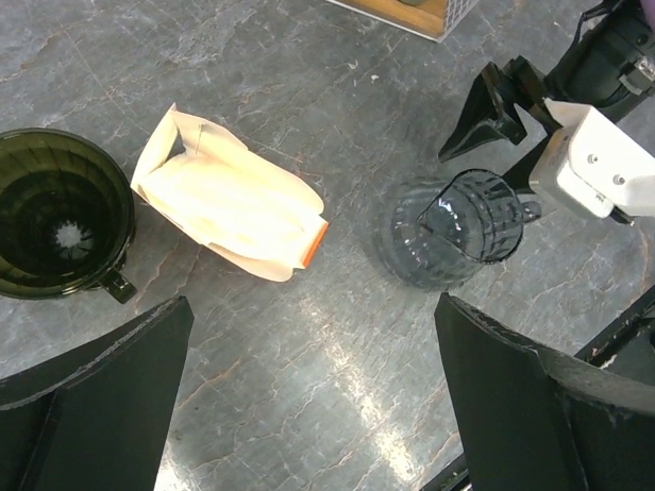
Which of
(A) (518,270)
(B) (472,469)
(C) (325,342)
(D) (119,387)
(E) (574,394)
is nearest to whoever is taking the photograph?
(E) (574,394)

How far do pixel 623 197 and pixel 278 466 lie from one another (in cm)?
30.9

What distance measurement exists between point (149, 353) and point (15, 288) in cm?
20.9

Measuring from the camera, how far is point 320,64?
17.43 inches

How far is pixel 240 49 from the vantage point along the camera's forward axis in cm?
41.9

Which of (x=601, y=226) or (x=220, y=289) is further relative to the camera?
(x=601, y=226)

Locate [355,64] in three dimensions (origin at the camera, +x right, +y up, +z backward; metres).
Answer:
(0.028, 0.180, -0.456)

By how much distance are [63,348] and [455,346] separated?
311mm

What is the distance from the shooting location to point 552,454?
3.06 inches

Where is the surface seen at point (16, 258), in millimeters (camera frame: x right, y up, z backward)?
(-205, -9, -295)

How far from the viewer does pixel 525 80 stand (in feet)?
1.058

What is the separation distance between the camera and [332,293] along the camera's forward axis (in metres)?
0.407

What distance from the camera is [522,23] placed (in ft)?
1.771

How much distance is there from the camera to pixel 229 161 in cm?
29.1

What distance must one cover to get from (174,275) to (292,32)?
0.839 ft

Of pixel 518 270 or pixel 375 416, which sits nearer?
pixel 375 416

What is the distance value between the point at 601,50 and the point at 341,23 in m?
0.253

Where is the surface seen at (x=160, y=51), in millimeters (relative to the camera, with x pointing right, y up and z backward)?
(-145, 168, -394)

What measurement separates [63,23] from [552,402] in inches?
17.41

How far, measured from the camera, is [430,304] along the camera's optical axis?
437 mm

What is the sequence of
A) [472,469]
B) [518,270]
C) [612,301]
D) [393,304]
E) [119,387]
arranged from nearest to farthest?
[119,387], [472,469], [393,304], [518,270], [612,301]

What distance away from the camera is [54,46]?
366 millimetres
